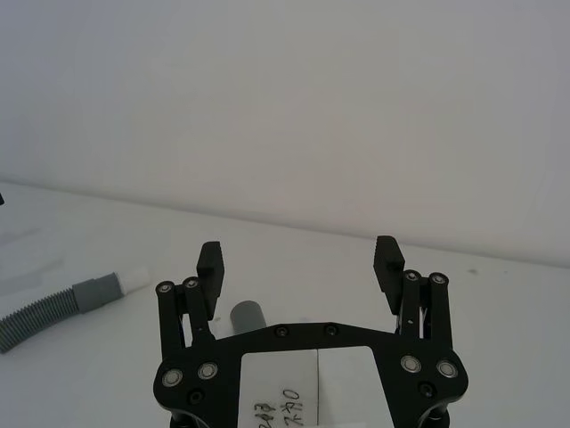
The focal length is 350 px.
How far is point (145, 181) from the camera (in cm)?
46.8
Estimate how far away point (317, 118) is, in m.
0.381
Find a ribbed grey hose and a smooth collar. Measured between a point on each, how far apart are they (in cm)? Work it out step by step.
Ribbed grey hose: pixel (36, 312), depth ≈ 29.0 cm
Smooth collar: pixel (97, 293), depth ≈ 30.6 cm
Offset across the image ≈ 4.5 cm
Depth offset = 30.6 - 29.0 = 1.6 cm
Straight-line distance = √(offset across the image² + depth offset²) = √(4.5² + 1.6²) = 4.8 cm
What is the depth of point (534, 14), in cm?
30.2
